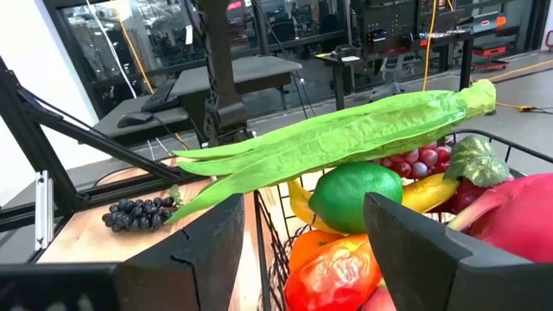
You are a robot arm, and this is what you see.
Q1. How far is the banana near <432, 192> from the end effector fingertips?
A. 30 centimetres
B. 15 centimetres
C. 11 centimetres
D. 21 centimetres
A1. D

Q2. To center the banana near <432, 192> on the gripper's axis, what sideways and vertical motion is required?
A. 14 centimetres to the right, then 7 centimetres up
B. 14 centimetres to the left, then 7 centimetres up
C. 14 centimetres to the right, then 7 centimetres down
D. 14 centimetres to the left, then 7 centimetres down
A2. C

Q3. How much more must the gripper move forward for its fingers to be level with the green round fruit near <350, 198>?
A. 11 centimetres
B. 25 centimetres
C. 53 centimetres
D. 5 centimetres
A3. A

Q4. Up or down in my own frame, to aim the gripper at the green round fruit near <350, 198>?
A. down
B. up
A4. A

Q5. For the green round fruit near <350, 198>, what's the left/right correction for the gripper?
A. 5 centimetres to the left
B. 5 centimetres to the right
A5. B

